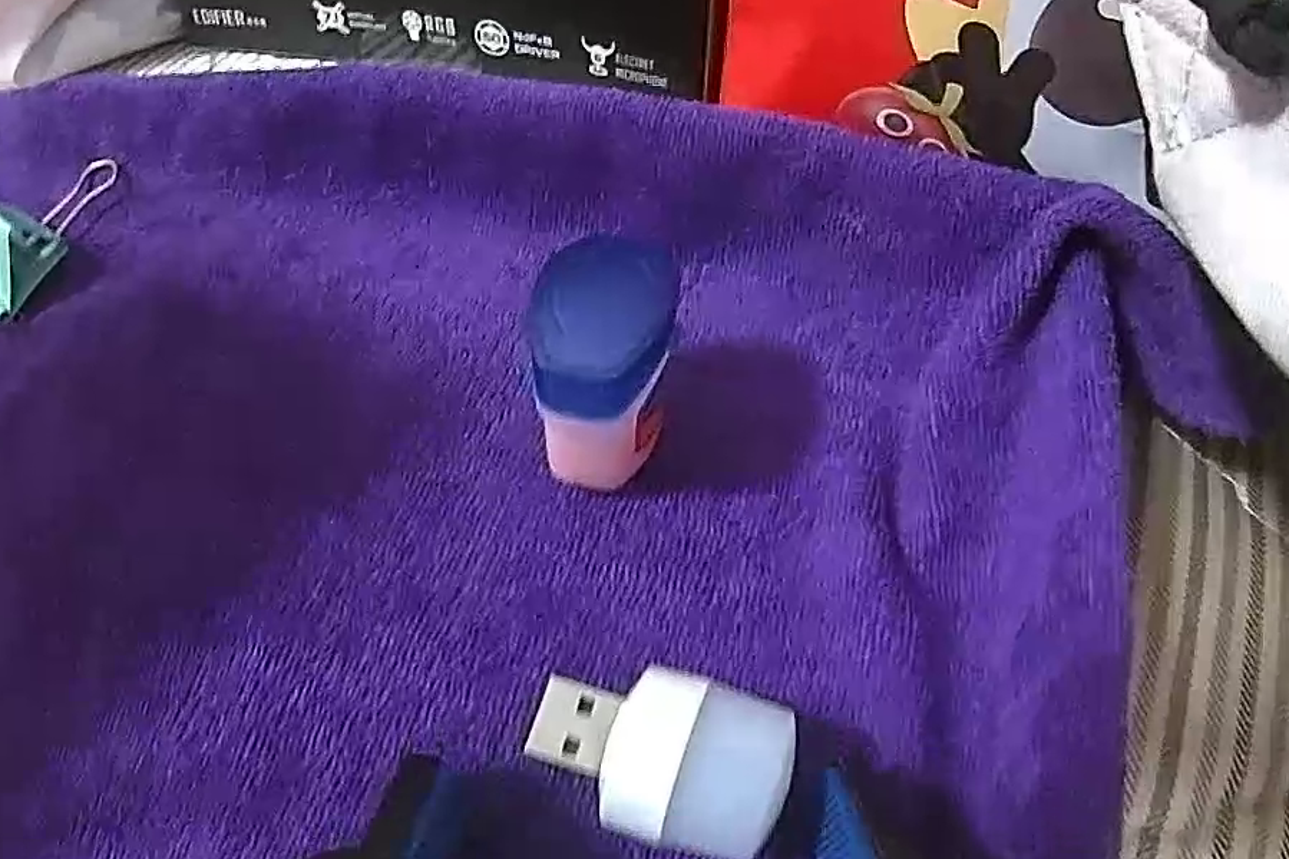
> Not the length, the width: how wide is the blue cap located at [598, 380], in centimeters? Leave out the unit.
2.2
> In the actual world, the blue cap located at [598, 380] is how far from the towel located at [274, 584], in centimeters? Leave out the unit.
6.7
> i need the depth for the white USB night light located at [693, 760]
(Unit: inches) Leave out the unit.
4.2
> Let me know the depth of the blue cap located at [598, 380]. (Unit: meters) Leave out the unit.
0.126
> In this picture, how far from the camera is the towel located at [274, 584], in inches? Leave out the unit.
5.6
